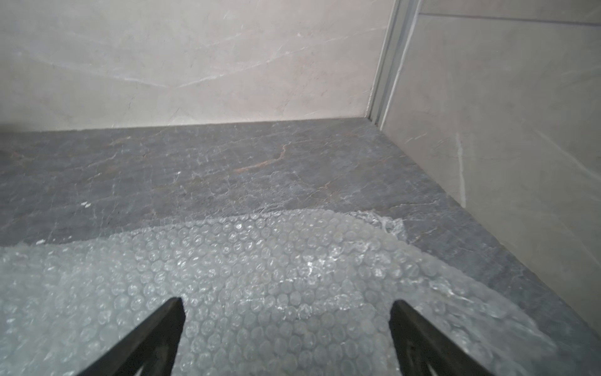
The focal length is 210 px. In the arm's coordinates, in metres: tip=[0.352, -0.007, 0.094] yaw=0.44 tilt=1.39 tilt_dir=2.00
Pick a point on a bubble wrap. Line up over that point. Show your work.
Bubble wrap: pixel (260, 277)
Going straight down, the gripper lands at: (289, 367)
Error right in the picture ≈ -0.027 m
Error up in the picture ≈ 0.060 m
Picture right, in the arm's axes = (cos(yaw), sin(yaw)) = (cos(0.44), sin(0.44)) = (0.905, 0.426)
Picture up, in the arm's axes = (-sin(yaw), cos(yaw)) = (-0.426, 0.905)
Move = error right × picture right + error up × picture up = -0.027 × (0.905, 0.426) + 0.060 × (-0.426, 0.905) = (-0.050, 0.043) m
Goal = tip + move = (0.352, -0.007) + (-0.050, 0.043) = (0.302, 0.036) m
Distance to move = √((-0.050)² + 0.043²) = 0.066 m
Lined up already (within 0.02 m)? 0.066 ≥ 0.02, so no
